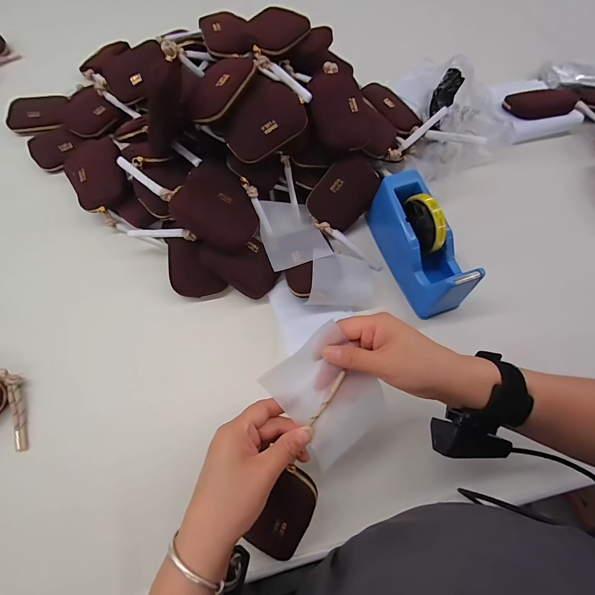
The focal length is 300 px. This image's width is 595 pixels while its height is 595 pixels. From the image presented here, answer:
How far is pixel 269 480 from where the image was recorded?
24.6 centimetres

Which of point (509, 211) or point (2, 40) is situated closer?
point (509, 211)

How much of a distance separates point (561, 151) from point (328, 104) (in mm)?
491

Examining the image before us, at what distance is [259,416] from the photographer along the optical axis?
276mm

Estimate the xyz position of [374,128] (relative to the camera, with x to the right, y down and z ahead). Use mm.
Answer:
(121, -268, 482)

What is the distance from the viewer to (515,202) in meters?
0.574

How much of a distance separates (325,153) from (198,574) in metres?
0.493

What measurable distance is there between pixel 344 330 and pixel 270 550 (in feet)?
0.822

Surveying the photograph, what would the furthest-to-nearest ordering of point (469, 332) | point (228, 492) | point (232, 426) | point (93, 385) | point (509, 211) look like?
point (469, 332) → point (509, 211) → point (93, 385) → point (232, 426) → point (228, 492)

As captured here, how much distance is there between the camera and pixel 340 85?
0.455 meters

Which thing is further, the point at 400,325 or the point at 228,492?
the point at 400,325

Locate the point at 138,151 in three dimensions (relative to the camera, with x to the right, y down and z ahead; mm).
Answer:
(-244, -224, 467)

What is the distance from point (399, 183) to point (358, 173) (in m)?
0.070

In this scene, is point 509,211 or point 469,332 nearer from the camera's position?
point 509,211

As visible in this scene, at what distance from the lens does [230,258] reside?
0.444 meters

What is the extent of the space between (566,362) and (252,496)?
2.100 ft

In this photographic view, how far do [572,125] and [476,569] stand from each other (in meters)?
0.792

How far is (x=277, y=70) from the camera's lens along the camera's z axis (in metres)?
0.470

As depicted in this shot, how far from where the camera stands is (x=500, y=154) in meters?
0.572

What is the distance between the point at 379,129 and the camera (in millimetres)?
490

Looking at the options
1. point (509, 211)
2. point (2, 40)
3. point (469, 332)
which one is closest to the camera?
point (509, 211)

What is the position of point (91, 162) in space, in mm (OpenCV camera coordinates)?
(-335, -220, 495)

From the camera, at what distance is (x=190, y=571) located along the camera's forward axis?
0.689 ft
